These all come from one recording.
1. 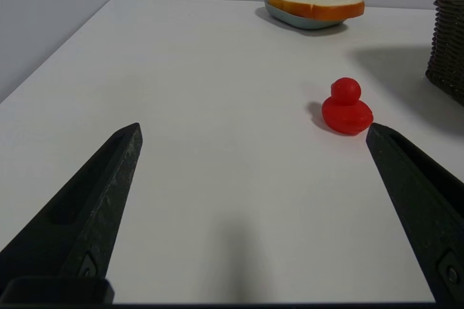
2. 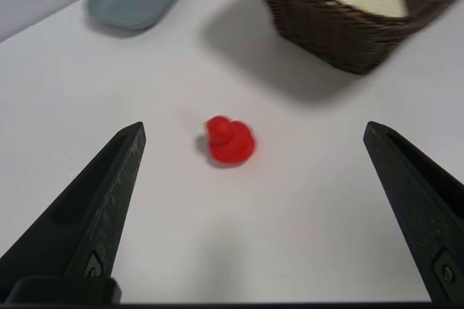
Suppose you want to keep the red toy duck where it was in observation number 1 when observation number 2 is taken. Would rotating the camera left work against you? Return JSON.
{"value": "no"}

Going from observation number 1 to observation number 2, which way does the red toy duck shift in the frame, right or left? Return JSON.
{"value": "left"}

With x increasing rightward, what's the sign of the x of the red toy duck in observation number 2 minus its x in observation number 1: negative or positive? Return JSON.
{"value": "negative"}

